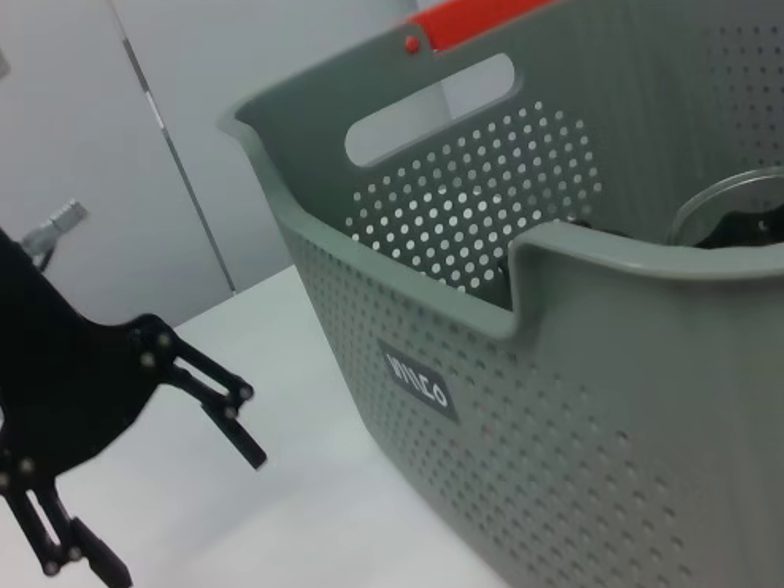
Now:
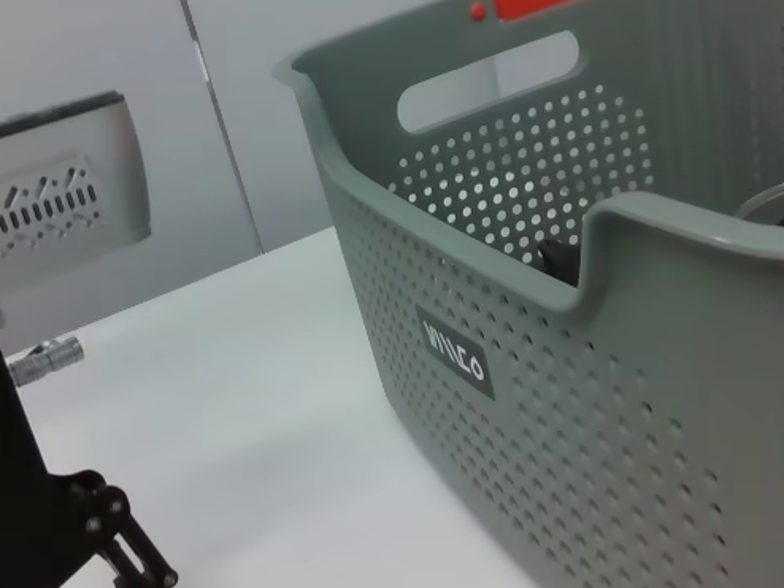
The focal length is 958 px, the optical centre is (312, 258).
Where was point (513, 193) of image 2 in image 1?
[467, 213]
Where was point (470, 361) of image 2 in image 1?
[433, 388]
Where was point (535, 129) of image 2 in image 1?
[481, 150]
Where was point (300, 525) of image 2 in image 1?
[291, 564]
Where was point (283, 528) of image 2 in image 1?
[275, 569]
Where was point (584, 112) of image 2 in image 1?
[527, 128]
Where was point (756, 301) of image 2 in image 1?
[672, 317]
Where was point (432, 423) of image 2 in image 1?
[408, 450]
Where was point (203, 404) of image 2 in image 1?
[187, 452]
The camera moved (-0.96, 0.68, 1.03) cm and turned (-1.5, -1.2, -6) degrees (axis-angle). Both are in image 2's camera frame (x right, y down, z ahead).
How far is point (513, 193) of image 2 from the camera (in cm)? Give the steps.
Same point in image 1: (467, 213)
Lens distortion: small
Without the rotation = (467, 213) rotated by (1.5, 1.2, 6) degrees = (493, 205)
Shift in x = 493 - 513 = -20 px
Pixels from centre = 493 - 312 = 181 px
Depth = (focal length * move right - pixels from centre * move ahead) / shift = (958 * (-0.96) - 181 * 1.03) / (-20) = (-919.68 - 186.43) / (-20) = -1106.11 / (-20) = 55.3 cm
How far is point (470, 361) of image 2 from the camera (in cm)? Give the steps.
Same point in image 1: (433, 388)
Lens distortion: small
Without the rotation = (433, 388) rotated by (1.5, 1.2, 6) degrees = (440, 376)
Shift in x = 440 - 470 = -30 px
Pixels from centre = 440 - 312 = 128 px
Depth = (focal length * move right - pixels from centre * move ahead) / shift = (958 * (-0.96) - 128 * 1.03) / (-30) = (-919.68 - 131.84) / (-30) = -1051.52 / (-30) = 35.1 cm
